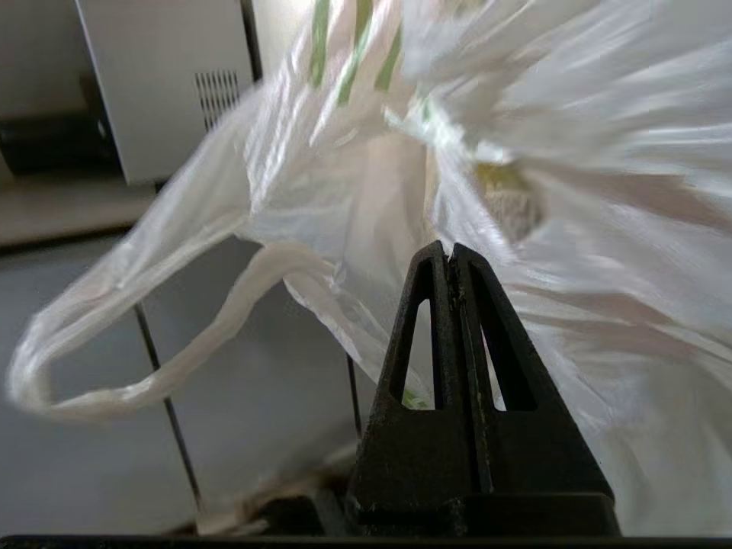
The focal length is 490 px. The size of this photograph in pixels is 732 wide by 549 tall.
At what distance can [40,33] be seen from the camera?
1079mm

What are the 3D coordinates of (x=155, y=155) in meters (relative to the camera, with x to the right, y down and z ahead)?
(-0.377, -0.217, 0.933)

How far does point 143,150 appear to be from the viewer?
0.92 m

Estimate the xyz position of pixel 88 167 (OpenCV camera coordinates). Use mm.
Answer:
(-588, -230, 1110)

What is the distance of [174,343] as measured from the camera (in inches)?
34.49

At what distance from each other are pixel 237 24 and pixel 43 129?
1.540 feet

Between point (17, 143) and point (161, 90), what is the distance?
1.191 ft

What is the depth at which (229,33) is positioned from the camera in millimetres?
906

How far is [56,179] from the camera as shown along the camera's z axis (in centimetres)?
114.3

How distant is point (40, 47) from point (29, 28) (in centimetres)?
3.6

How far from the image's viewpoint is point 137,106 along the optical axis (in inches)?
35.01

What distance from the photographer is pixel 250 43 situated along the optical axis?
0.94m

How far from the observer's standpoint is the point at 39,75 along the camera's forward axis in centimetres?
110.3

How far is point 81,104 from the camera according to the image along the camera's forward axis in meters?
1.15

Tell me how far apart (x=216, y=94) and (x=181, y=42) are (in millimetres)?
100

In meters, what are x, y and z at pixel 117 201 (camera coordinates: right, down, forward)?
(-0.461, -0.137, 0.970)
